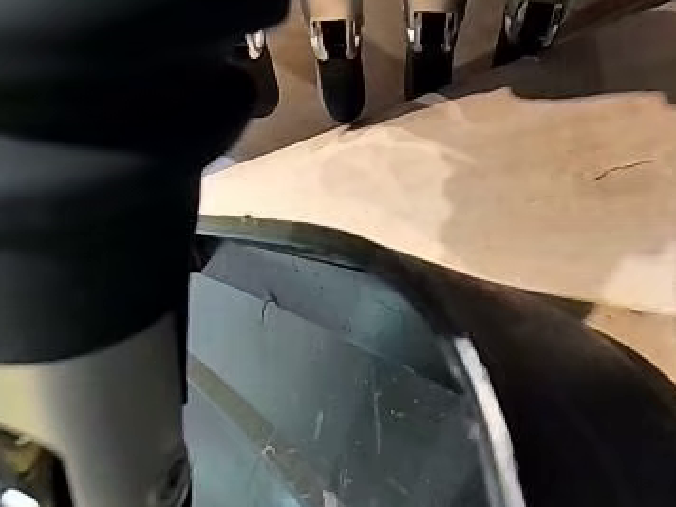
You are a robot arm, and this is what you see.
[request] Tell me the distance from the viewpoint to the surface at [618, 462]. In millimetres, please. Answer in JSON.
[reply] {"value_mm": 80}
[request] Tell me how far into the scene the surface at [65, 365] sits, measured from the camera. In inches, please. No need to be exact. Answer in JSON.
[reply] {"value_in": 3}
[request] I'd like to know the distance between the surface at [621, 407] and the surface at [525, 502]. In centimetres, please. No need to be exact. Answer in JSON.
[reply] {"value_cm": 3}
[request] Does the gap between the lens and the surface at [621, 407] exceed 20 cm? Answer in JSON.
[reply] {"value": false}
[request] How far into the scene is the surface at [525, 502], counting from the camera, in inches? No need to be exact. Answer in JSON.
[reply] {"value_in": 3}
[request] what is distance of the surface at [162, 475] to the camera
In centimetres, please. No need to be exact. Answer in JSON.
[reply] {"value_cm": 9}
